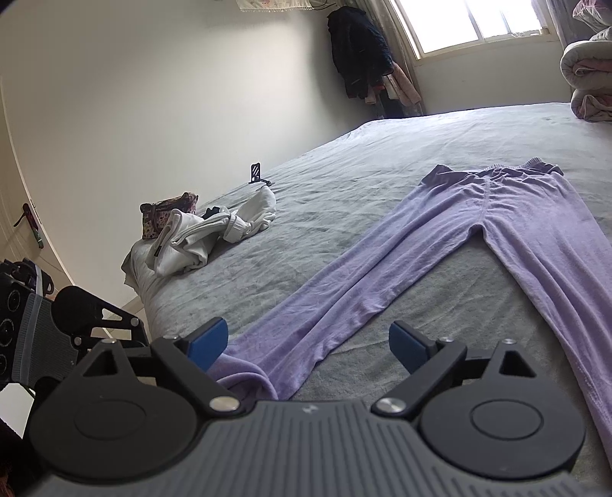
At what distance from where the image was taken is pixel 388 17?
6.415ft

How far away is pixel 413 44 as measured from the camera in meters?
2.06

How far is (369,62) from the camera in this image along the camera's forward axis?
210.8cm

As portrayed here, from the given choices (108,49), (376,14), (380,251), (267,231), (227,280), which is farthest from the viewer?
(376,14)

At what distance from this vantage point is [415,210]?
393 mm

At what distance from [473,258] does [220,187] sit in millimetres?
1903

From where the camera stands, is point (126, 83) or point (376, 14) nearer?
point (126, 83)

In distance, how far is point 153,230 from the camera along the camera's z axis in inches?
41.54

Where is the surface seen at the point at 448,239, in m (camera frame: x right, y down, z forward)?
(0.157, -0.016, 0.290)

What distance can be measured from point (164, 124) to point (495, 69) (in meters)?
2.63

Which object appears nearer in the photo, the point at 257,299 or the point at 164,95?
the point at 257,299

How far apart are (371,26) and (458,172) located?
2515mm

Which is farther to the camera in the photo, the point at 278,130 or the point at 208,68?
the point at 278,130

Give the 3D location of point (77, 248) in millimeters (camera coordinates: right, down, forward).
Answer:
(-1455, -31, 1359)

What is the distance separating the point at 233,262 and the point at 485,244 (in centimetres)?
39.8

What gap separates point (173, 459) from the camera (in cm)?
3.7

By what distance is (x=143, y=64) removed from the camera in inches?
55.26

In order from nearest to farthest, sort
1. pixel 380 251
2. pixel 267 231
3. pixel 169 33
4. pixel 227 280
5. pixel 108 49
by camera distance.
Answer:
pixel 380 251 → pixel 227 280 → pixel 267 231 → pixel 108 49 → pixel 169 33

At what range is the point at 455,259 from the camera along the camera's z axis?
0.26 meters

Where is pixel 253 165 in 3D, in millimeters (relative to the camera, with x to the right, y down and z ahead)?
(-218, -354, 1097)

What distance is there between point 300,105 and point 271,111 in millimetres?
309

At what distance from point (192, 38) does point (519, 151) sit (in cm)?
223.0

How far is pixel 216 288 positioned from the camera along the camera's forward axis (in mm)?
429
